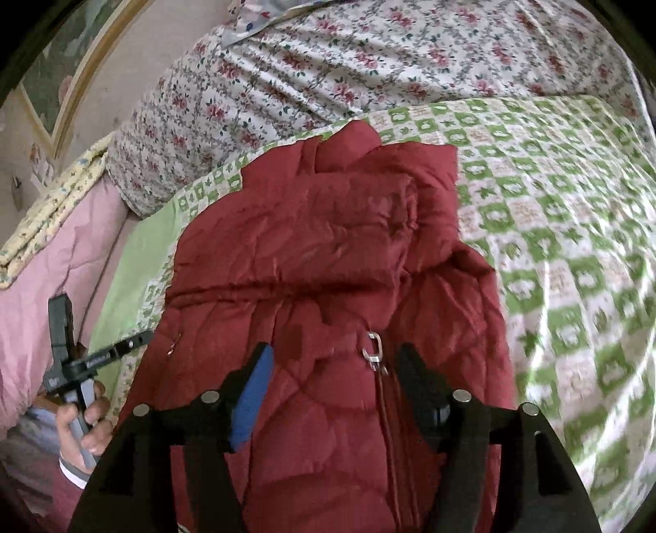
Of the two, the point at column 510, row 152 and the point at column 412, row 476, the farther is the point at column 510, row 152.
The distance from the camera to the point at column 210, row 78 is 0.362 metres.
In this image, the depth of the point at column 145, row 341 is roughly 0.254 metres.
